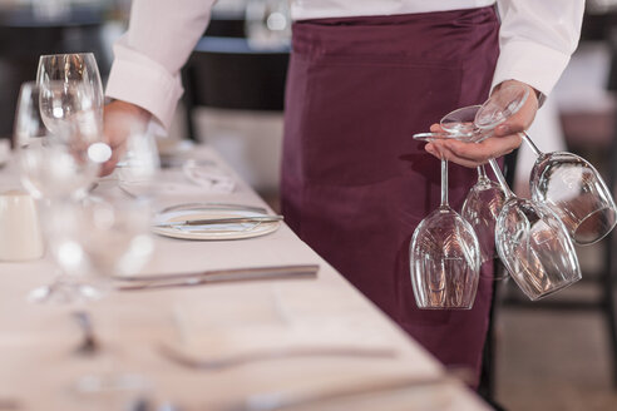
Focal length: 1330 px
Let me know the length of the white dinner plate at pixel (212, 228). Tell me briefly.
around 0.15 metres

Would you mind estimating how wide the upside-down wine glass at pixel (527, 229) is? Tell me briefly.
Maybe 0.07 metres.

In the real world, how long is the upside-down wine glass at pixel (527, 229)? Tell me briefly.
Best guess, 0.21 metres.

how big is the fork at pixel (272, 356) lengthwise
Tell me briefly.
0.20 metres end to end.

